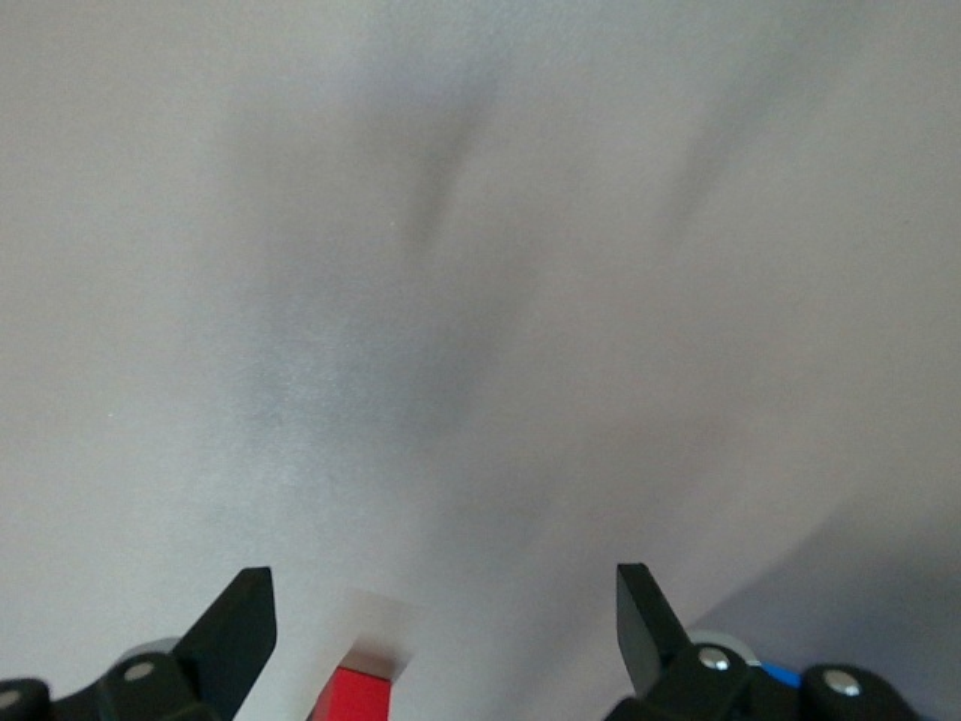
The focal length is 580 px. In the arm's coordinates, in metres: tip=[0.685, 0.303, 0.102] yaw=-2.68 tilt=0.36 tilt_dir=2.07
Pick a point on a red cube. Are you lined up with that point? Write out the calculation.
Red cube: pixel (353, 696)
Where the gripper would land: (452, 390)
Error right in the picture ≈ -0.061 m
Error up in the picture ≈ -0.186 m
Picture right, in the arm's axes = (cos(yaw), sin(yaw)) = (cos(-2.68), sin(-2.68)) = (-0.895, -0.445)
Picture up, in the arm's axes = (-sin(yaw), cos(yaw)) = (0.445, -0.895)
Move = error right × picture right + error up × picture up = -0.061 × (-0.895, -0.445) + (-0.186) × (0.445, -0.895) = (-0.028, 0.194) m
Goal = tip + move = (0.685, 0.303) + (-0.028, 0.194) = (0.657, 0.497) m
Distance to move = √((-0.028)² + 0.194²) = 0.196 m
Lined up (within 0.02 m)? 0.196 ≥ 0.02, so no
